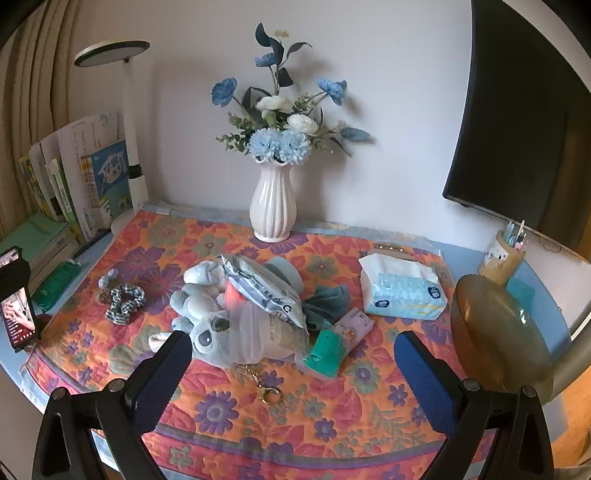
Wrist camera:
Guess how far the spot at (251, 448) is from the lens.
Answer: Its depth is about 17.1 centimeters.
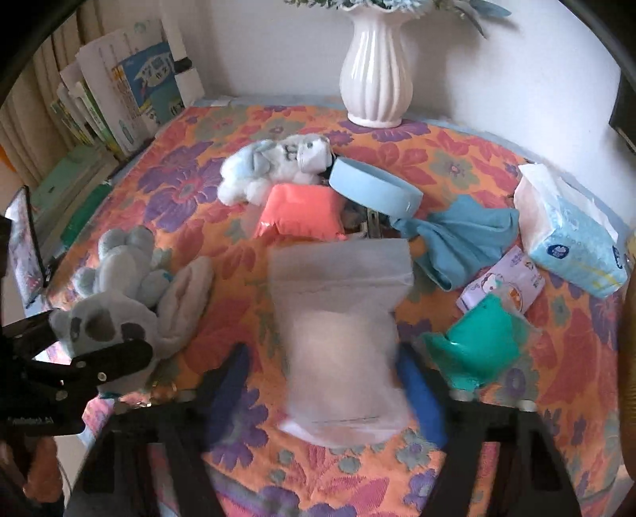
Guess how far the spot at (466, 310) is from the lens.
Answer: Its depth is about 13.3 centimeters.
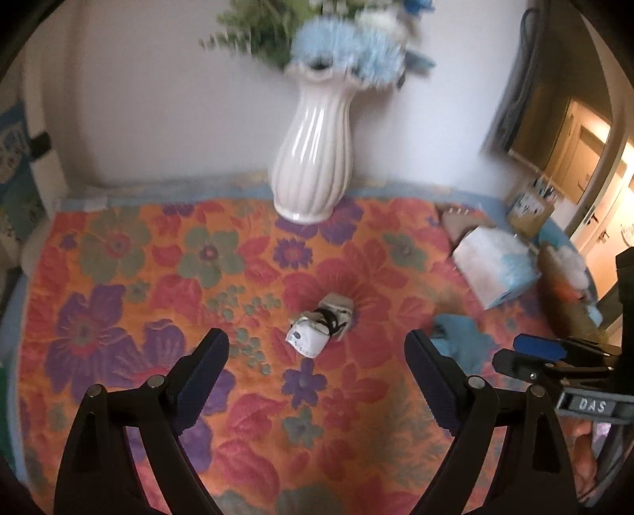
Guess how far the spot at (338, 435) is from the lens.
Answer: Its depth is about 13.5 centimeters.
